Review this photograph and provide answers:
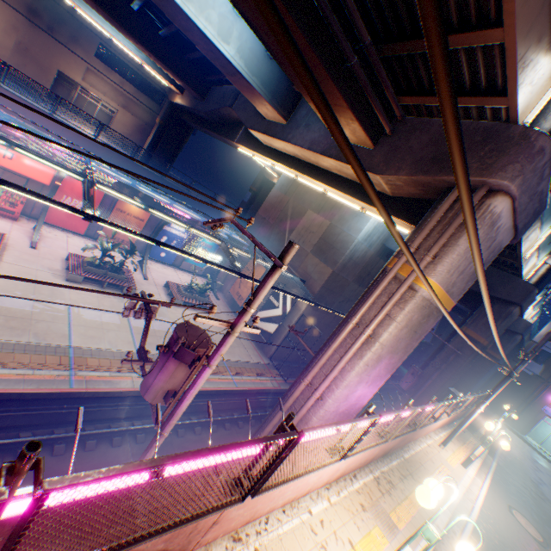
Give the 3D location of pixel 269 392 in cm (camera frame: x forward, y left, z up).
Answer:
(1978, 40, -838)

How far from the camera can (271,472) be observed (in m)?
3.41

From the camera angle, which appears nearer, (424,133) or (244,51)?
(424,133)

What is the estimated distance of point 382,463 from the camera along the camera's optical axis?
26.4ft

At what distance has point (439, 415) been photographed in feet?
34.3

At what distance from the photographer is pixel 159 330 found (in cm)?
1750

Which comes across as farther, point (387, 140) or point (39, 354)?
point (39, 354)

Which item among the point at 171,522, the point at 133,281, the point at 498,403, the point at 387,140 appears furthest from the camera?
the point at 498,403

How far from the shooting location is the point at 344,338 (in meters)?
8.83

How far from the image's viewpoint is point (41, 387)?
1033cm

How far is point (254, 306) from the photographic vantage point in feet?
16.0

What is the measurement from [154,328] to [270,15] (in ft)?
61.5

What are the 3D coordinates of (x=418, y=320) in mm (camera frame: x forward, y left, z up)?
(8633, -4492, -1416)

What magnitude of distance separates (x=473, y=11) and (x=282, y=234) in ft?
68.4

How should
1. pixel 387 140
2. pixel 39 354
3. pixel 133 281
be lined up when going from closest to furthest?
1. pixel 387 140
2. pixel 39 354
3. pixel 133 281

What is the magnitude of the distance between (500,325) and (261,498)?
64.6ft

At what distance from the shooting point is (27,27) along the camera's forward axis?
2783 cm

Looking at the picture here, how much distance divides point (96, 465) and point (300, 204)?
2242cm

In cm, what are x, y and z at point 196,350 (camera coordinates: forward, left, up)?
(539, 154, -147)

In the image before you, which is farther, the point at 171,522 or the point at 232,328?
the point at 232,328

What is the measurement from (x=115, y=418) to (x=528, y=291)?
23.4 m

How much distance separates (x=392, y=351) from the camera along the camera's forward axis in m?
8.86

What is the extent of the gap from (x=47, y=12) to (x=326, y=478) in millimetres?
45208
